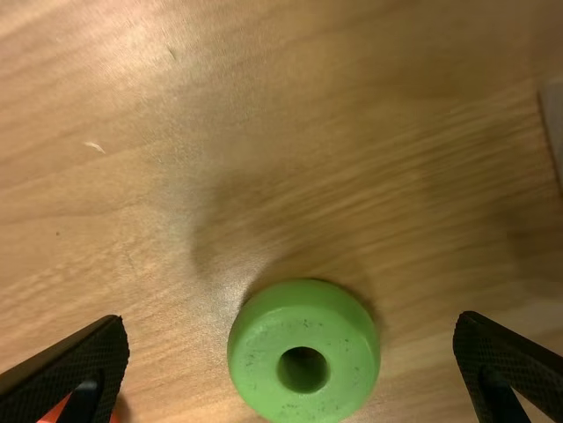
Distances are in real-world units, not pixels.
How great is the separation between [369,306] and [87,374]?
93 mm

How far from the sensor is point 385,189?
117 millimetres

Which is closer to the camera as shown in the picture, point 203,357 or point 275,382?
point 275,382

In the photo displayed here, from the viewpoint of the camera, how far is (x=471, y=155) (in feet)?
0.368

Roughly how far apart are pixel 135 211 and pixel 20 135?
0.047 m

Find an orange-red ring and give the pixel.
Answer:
[54, 411]

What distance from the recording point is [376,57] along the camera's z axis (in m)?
0.107

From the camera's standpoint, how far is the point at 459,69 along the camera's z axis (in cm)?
10.6

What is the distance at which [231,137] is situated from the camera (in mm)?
115

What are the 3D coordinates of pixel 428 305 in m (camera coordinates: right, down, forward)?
(0.053, 0.035, 0.126)

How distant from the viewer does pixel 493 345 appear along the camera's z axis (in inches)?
2.64

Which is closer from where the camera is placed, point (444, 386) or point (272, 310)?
point (272, 310)

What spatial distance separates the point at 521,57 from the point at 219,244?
11.5 cm

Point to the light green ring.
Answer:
(341,370)

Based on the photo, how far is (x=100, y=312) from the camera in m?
0.135

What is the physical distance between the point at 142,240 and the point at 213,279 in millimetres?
30

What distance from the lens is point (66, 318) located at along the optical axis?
0.136 metres

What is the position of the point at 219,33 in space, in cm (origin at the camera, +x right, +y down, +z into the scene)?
(-2.0, -5.6, 10.8)
